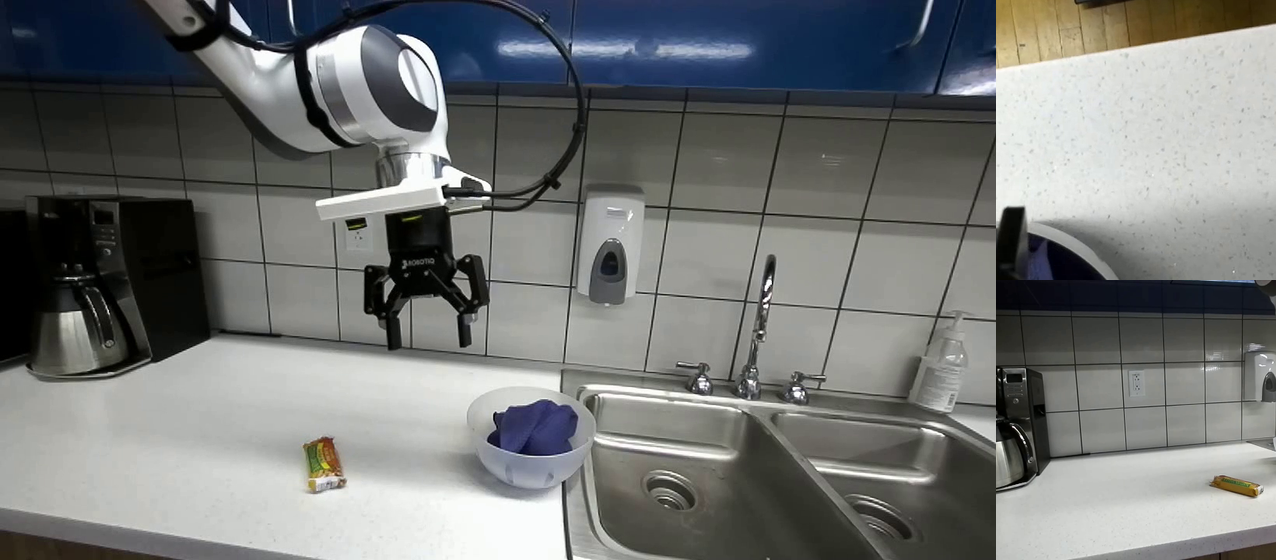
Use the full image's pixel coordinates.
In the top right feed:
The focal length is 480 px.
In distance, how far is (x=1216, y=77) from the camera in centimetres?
39.4

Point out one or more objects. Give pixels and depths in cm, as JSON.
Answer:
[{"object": "bowl", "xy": [1092, 253], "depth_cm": 34.8}]

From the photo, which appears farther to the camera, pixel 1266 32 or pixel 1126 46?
pixel 1126 46

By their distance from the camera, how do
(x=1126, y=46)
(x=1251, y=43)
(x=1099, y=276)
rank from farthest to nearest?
1. (x=1126, y=46)
2. (x=1251, y=43)
3. (x=1099, y=276)

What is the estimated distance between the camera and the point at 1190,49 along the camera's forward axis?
0.39 metres

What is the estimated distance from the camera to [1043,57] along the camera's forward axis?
4.121 ft

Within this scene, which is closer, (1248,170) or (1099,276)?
(1099,276)

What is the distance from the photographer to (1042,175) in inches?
16.00

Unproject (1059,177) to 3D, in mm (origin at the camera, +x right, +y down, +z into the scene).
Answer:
(-65, 32, 406)

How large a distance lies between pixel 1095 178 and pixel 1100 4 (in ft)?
3.00

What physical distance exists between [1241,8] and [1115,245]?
0.96 meters

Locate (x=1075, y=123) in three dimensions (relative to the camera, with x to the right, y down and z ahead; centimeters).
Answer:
(-5.0, -1.4, 40.1)

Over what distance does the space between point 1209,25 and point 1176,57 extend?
88.7 centimetres

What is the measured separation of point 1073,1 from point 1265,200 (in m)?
0.95

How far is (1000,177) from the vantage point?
40.8 cm

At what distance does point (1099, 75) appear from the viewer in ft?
1.30

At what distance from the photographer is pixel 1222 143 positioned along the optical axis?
1.306ft

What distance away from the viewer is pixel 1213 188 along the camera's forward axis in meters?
0.40
